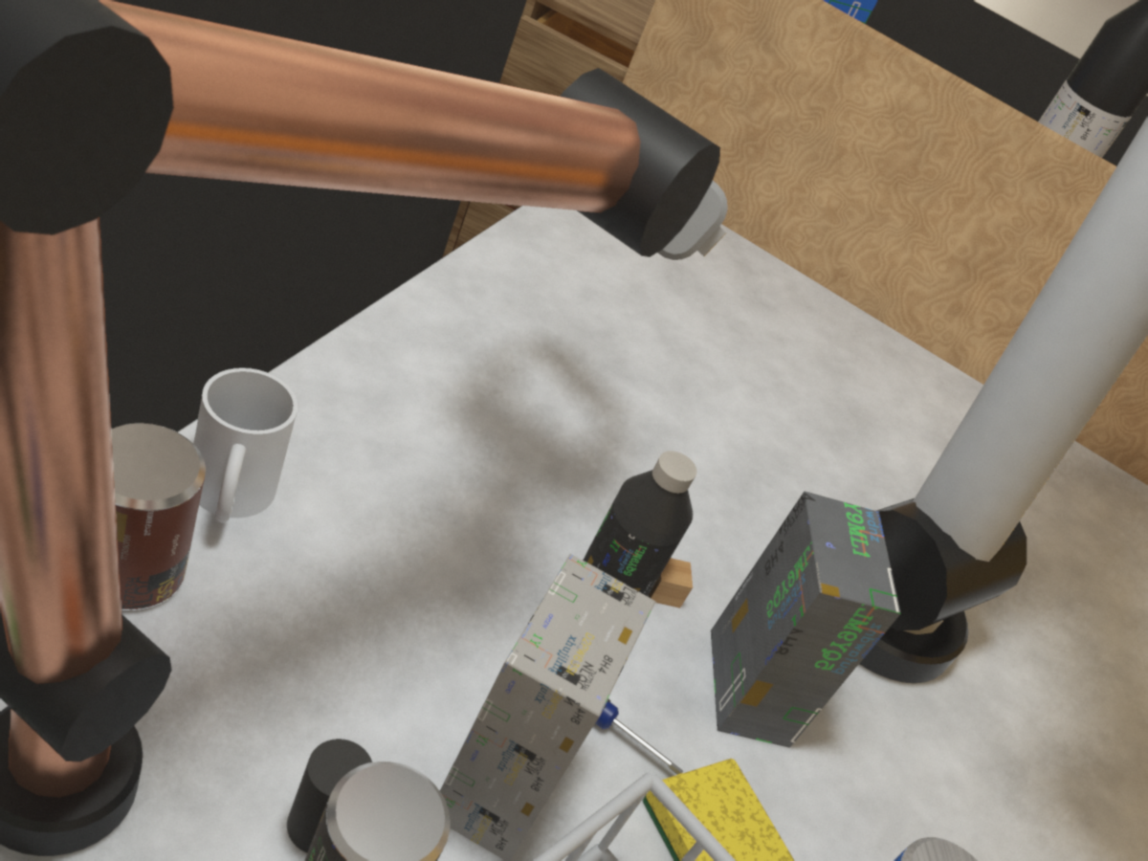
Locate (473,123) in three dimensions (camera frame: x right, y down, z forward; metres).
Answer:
(-0.042, -0.127, 0.510)

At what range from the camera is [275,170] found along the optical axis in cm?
44.3

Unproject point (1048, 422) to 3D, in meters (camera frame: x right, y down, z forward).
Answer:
(0.335, -0.006, 0.869)

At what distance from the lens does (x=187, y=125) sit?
0.40 meters

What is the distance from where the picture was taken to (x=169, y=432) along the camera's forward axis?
79.5cm

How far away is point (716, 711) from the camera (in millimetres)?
925

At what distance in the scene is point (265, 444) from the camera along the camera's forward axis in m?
0.86

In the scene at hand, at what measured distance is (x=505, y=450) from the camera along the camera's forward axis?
1.05 metres

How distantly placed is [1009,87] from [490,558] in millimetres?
3659

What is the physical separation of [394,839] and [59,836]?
194mm

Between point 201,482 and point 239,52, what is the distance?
416mm

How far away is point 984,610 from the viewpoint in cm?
111.5

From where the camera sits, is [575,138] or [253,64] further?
[575,138]

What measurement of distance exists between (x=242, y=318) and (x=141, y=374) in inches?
8.68

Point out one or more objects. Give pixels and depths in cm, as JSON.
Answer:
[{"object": "box", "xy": [802, 620], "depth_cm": 82.5}, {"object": "can", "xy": [154, 510], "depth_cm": 75.3}]

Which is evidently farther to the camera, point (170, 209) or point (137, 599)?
point (170, 209)

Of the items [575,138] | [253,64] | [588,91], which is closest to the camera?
[253,64]

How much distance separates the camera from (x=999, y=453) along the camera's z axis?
0.90 meters
